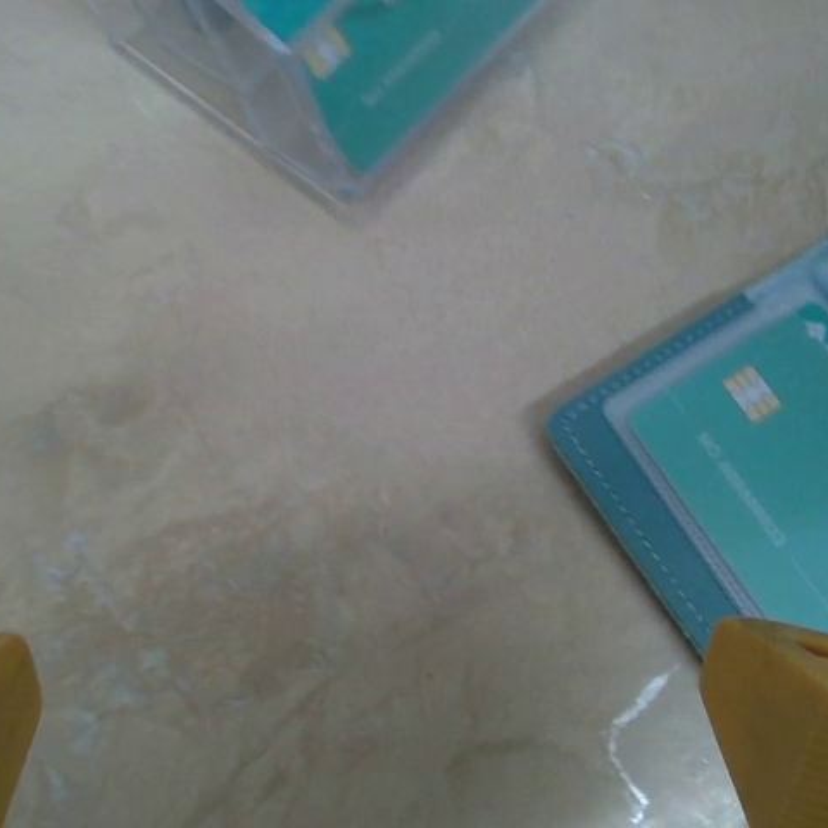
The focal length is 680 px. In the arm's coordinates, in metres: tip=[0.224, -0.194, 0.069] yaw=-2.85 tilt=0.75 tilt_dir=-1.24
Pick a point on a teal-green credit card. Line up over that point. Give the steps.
Teal-green credit card: pixel (784, 444)
Spot straight below the gripper: (369, 641)
Gap right in the image ≈ 0.091 m
Gap up in the image ≈ 0.041 m
Image right, in the arm's axes = (cos(yaw), sin(yaw)) = (cos(-2.85), sin(-2.85)) = (-0.958, -0.287)
Image up, in the arm's axes = (-sin(yaw), cos(yaw)) = (0.287, -0.958)
Move = gap right × image right + gap up × image up = 0.091 × (-0.958, -0.287) + 0.041 × (0.287, -0.958) = (-0.075, -0.065) m
Goal = tip + move = (0.224, -0.194) + (-0.075, -0.065) = (0.149, -0.259) m
Length of the move = √((-0.075)² + (-0.065)²) = 0.099 m
Already lined up (within 0.02 m)? 0.099 ≥ 0.02, so no
